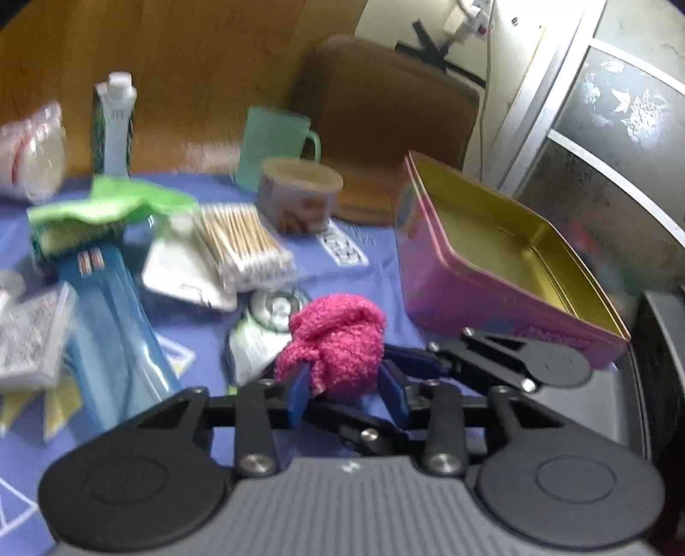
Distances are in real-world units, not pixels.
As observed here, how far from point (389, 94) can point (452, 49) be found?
0.170 metres

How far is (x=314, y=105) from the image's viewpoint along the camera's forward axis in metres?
0.380

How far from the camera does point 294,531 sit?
42mm

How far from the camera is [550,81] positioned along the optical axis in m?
0.476

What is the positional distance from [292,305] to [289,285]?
0.92 inches

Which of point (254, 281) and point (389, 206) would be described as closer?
point (254, 281)

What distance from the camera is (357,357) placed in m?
0.140

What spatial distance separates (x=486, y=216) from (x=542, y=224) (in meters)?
0.114

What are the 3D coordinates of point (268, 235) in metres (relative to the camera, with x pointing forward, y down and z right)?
(0.251, -0.047, -0.067)

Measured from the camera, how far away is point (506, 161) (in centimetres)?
61.7

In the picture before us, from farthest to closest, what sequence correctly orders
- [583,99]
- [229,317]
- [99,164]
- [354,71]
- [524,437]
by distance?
[583,99], [354,71], [99,164], [229,317], [524,437]

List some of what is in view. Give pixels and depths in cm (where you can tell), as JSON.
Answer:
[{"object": "pink sock", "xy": [336, 347], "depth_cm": 14.1}, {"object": "tin", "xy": [505, 273]}]

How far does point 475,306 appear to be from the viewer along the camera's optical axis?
0.730ft

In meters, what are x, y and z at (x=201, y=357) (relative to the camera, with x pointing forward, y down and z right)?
(0.173, 0.038, -0.089)

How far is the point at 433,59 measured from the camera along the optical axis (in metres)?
0.410

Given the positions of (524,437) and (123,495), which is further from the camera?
(524,437)

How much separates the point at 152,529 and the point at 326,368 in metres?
0.108

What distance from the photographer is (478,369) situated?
16.8 centimetres
